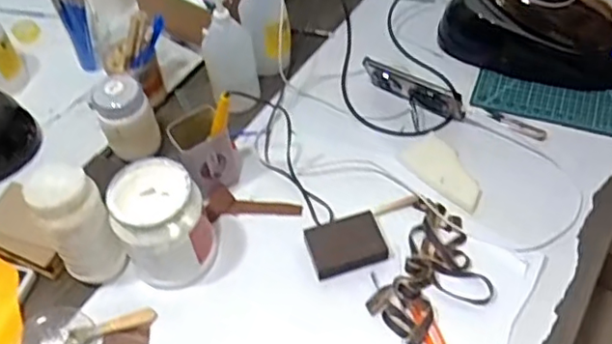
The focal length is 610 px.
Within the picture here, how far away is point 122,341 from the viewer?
756 mm

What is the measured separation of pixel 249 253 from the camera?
82.3 centimetres

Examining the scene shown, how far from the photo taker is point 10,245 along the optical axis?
0.81 meters

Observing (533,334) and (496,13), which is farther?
(496,13)

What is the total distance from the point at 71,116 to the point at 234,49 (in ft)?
0.97

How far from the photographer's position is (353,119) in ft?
3.17

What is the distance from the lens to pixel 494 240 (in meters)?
0.82

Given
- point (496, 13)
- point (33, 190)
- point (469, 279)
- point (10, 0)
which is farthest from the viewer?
point (10, 0)

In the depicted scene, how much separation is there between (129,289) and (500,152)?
56.5cm

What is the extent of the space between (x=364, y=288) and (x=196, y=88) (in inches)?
17.82

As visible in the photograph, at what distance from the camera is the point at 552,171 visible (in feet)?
2.97

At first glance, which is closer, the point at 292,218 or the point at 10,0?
the point at 292,218

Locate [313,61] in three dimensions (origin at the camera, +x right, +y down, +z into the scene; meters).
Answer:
(0.012, -0.190, 1.051)

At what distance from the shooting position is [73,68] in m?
1.08

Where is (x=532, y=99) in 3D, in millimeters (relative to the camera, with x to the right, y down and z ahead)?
(358, -115, 966)

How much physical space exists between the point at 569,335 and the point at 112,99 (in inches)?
26.57

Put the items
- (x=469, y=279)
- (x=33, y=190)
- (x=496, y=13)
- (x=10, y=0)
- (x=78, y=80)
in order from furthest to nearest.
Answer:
(x=10, y=0) > (x=78, y=80) > (x=496, y=13) > (x=469, y=279) > (x=33, y=190)

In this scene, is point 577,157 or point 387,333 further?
point 577,157

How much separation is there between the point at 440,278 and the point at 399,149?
0.23 metres

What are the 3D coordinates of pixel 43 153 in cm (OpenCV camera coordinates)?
(-40.8, -2.9, 95.1)

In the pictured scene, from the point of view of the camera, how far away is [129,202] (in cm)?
77.0

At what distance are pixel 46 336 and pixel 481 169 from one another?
25.11 inches

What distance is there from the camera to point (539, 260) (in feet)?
2.62
